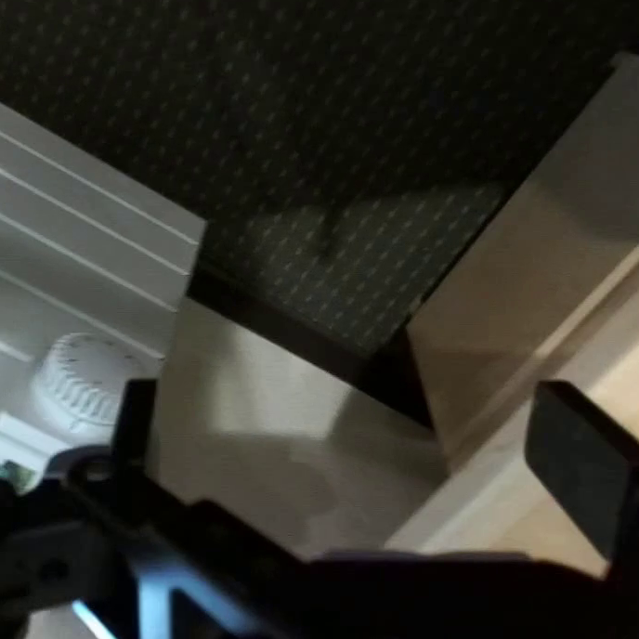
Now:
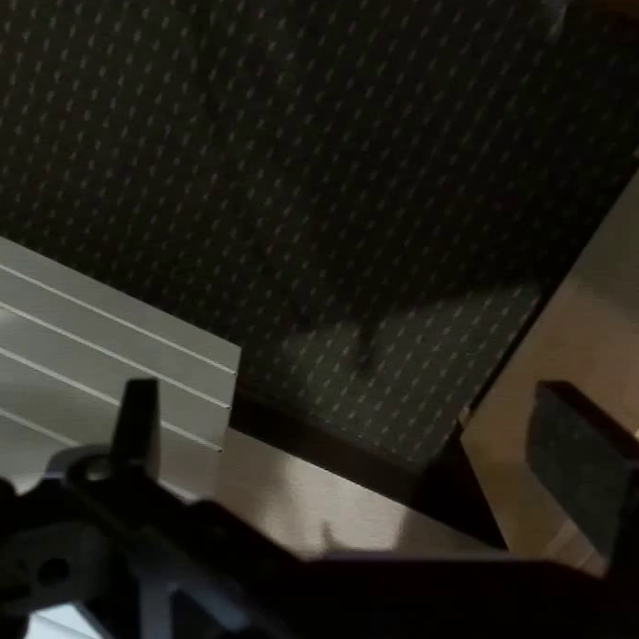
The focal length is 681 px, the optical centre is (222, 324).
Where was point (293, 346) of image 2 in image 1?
[258, 227]
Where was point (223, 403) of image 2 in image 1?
[183, 271]
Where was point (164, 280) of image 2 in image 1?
[136, 150]
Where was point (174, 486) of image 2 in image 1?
[132, 339]
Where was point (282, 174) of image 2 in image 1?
[263, 48]
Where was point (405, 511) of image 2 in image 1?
[349, 389]
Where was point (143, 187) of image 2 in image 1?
[120, 48]
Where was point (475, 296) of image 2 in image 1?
[438, 192]
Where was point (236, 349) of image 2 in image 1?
[202, 223]
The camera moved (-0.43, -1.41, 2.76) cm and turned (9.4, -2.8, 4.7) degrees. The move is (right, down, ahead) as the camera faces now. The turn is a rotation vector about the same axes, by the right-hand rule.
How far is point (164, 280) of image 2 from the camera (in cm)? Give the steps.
In image 1: (136, 150)
Lens distortion: small
With the camera's turn undone = (136, 150) rotated by (-9.4, 2.8, -4.7) degrees = (163, 272)
Shift in y = 272 - 280 = -8 px, too small to triangulate
Depth by eye ≈ 91.5 cm
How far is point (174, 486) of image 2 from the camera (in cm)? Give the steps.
In image 1: (132, 339)
Lens distortion: small
With the camera's turn undone = (132, 339) rotated by (-9.4, 2.8, -4.7) degrees = (171, 458)
Shift in y = 458 - 486 = -28 px
Pixels from centre = 458 - 324 = 134 px
Depth = (focal length × move down - pixels from centre × move ahead) / shift = (681 × (-1.41) - 134 × 2.76) / (-28) = (-960.21 - 369.84) / (-28) = -1330.05 / (-28) = 47.5 cm
